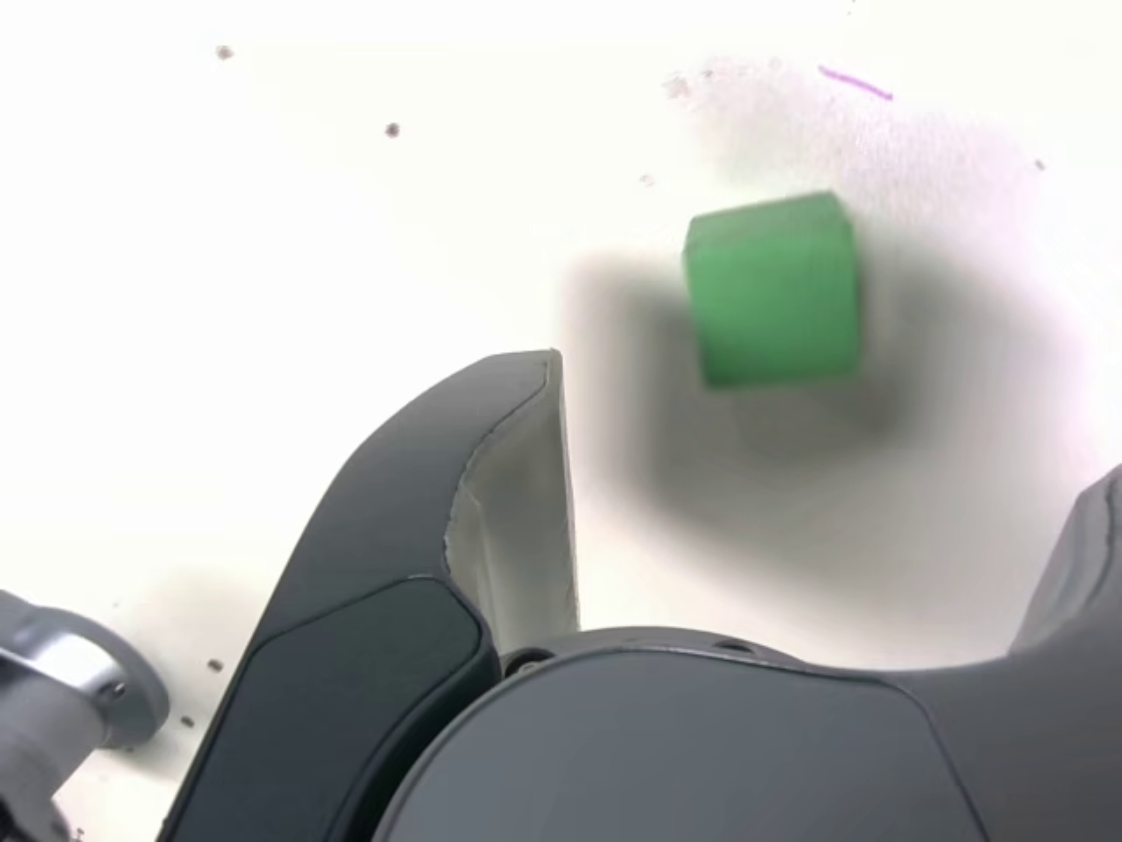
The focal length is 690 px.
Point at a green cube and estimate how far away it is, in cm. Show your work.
Pixel: (774, 290)
Edge pixels: (691, 303), (859, 279)
Size in pixels = sqrt((859 - 691)**2 + (303 - 279)**2) = 170 px
Physical size ~ 4.0 cm
Distance from the camera = focal length * physical size / size in pixels = 690 * 4.0 / 170 = 16.2 cm
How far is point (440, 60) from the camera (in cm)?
19.7
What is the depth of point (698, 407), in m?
0.23
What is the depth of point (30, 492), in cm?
33.4
